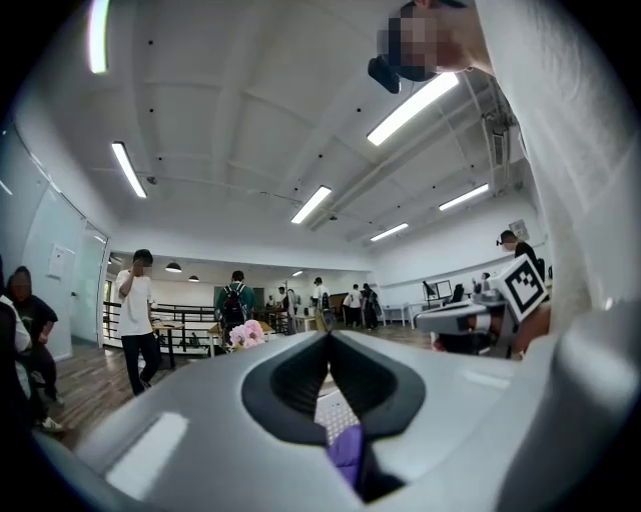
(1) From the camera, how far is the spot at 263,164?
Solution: 254 centimetres.
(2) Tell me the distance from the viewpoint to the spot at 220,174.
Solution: 254 centimetres.
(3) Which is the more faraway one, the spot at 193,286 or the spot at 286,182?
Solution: The spot at 193,286.
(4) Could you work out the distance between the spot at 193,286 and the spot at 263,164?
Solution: 471 centimetres.
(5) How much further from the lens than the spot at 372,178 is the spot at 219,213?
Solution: 46 centimetres.
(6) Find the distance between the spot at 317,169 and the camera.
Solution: 271 centimetres.
